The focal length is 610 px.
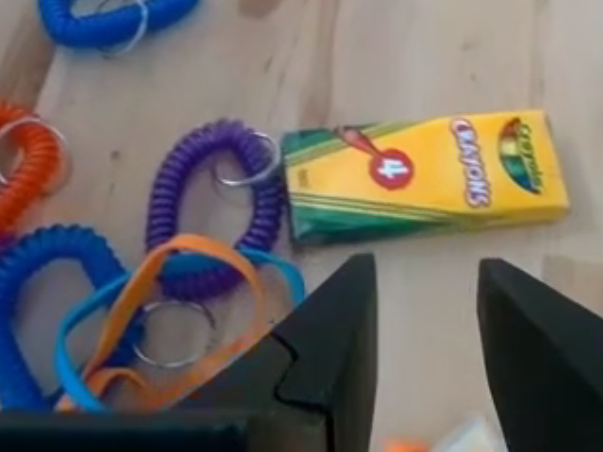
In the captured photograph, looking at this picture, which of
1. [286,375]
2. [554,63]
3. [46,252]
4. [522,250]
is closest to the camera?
[286,375]

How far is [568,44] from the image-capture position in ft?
0.79

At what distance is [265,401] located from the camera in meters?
0.06

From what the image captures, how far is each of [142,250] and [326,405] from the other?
153 millimetres

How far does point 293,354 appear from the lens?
0.234 feet

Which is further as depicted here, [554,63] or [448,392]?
[554,63]

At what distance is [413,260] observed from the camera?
0.683 ft

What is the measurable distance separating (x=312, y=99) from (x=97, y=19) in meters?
0.08

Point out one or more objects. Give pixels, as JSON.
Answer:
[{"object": "thin orange band", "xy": [167, 294]}]

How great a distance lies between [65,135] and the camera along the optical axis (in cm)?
21.5

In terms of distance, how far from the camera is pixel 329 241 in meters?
0.20

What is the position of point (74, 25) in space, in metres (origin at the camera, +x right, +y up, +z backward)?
(-0.078, 0.070, -0.217)

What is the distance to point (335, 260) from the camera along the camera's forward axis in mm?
206

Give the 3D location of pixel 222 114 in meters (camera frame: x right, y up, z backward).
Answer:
(-0.028, 0.040, -0.221)

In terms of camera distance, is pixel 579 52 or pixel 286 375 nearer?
pixel 286 375

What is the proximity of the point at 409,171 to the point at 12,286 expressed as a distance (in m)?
0.12

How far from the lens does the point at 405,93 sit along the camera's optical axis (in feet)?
0.75
